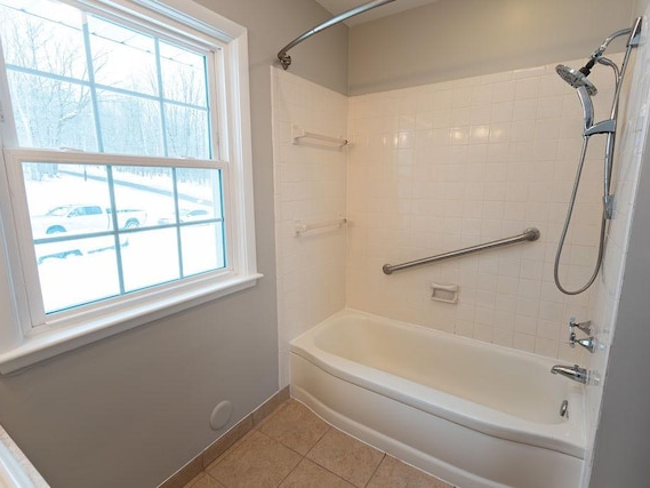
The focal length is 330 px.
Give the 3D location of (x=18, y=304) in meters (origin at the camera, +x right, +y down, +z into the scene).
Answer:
(-0.96, 0.19, 1.03)

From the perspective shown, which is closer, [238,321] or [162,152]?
[162,152]

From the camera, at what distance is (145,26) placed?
1.28m

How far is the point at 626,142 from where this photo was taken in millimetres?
1233

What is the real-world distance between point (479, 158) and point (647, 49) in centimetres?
95

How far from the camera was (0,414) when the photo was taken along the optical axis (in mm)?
983

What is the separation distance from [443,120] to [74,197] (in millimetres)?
1936

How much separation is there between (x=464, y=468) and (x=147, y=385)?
4.75ft

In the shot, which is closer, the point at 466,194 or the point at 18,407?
the point at 18,407

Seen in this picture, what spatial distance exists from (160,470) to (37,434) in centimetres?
57

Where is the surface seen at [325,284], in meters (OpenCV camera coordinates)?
(0.00, 0.29, 2.37)

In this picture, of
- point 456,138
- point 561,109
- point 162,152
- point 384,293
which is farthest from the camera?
point 384,293

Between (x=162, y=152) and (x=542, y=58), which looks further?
(x=542, y=58)

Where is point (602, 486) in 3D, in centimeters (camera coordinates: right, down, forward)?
(91, 80, 108)

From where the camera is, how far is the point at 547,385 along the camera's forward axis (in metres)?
1.84

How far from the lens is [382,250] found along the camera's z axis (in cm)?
241

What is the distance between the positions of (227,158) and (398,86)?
1261 millimetres

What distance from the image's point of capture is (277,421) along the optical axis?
6.35 ft

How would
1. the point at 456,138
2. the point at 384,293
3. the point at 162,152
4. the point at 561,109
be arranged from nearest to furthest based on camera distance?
the point at 162,152
the point at 561,109
the point at 456,138
the point at 384,293

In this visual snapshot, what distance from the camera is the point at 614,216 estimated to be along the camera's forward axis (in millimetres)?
1308

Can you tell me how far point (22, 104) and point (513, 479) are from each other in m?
2.30

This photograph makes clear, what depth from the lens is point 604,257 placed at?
145cm

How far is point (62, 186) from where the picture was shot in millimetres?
1124
